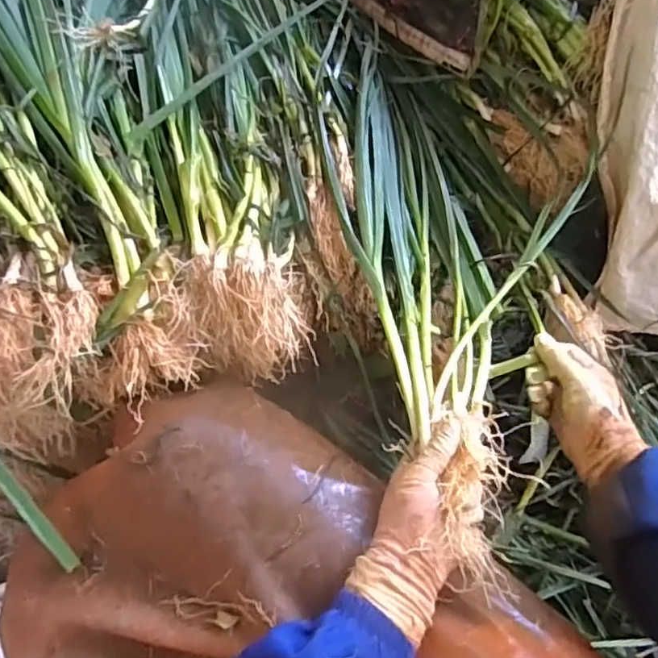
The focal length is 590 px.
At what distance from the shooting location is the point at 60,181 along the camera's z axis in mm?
549

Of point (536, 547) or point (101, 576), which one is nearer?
point (101, 576)

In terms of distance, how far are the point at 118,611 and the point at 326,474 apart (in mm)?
188

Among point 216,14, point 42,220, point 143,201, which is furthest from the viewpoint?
point 216,14

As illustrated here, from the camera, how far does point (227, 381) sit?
584mm

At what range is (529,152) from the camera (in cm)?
67.5

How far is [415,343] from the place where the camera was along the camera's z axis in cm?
54.2

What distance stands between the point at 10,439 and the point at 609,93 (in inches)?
27.49

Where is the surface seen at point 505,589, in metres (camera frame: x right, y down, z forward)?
(0.144, 0.208, 0.487)

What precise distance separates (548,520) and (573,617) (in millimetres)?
98

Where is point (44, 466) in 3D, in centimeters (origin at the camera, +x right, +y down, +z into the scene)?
(-28.1, 13.4, 62.3)

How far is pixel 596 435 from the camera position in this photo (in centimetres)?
48.7

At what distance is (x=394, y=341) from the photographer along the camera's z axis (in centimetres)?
53.5

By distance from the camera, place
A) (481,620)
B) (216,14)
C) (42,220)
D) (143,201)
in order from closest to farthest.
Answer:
1. (481,620)
2. (42,220)
3. (143,201)
4. (216,14)

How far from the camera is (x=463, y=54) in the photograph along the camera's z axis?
672 mm

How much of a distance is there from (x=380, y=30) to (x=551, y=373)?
516 millimetres

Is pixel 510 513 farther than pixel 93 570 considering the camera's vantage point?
Yes

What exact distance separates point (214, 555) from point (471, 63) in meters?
0.59

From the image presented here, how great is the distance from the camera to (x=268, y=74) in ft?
2.11

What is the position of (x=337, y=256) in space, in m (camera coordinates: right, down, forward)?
(0.009, -0.074, 0.586)

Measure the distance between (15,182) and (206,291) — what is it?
7.46 inches

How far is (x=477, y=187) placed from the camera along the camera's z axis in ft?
2.30

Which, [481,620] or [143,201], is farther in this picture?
[143,201]
